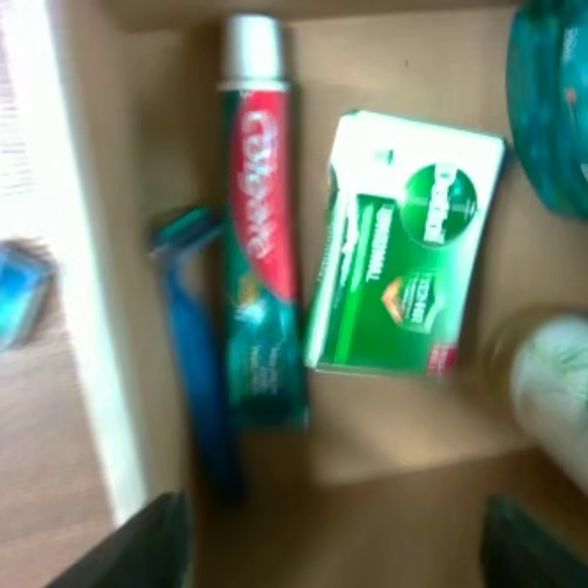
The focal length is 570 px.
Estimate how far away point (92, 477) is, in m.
0.228
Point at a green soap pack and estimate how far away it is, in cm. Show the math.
Pixel: (414, 169)
Endpoints: (375, 372), (423, 123)
Apparent span = √((423 − 375)² + (372 − 123)²) = 254 px
Actual span ≈ 8.6 cm
Depth = focal length × actual span / apparent span = 570 × 8.6 / 254 = 19.3 cm
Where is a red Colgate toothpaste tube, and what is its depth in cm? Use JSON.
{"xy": [261, 280], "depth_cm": 20.0}
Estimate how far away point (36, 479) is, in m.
0.224
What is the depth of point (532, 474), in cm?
23.8
